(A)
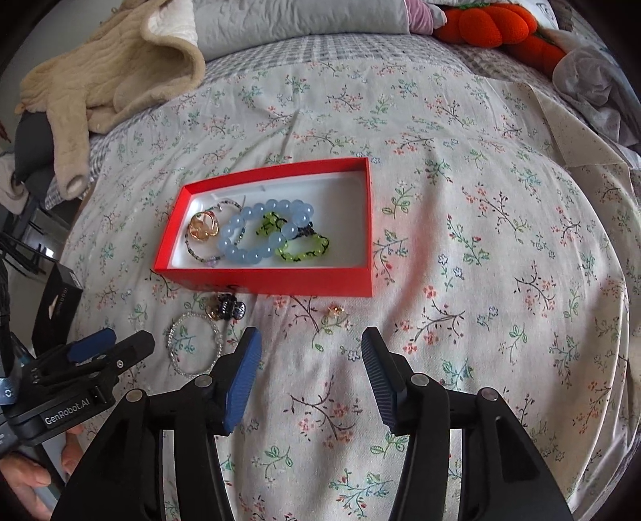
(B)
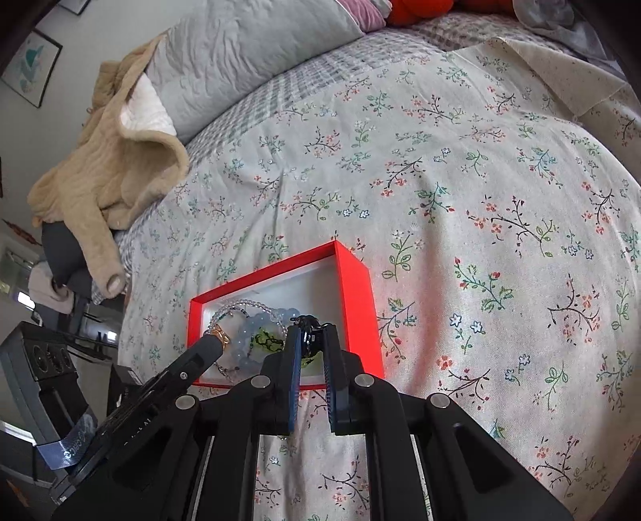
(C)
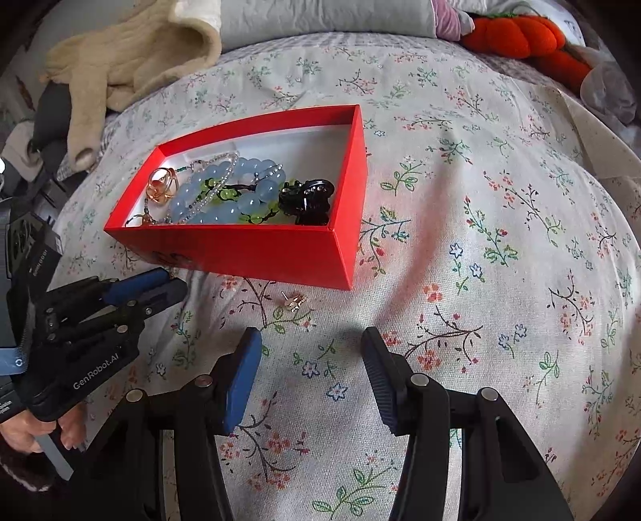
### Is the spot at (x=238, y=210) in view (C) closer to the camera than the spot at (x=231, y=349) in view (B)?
Yes

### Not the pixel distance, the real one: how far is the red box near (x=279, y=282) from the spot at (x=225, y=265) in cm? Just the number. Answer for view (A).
5.1

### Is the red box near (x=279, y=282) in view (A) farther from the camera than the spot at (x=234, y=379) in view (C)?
Yes

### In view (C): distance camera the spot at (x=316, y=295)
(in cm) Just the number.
13.5

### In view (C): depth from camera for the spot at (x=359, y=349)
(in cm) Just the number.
11.7

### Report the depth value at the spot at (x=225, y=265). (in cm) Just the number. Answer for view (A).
18.6

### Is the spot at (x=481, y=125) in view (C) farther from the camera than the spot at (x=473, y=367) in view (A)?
Yes

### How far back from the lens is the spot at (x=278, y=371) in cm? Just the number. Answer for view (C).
12.0

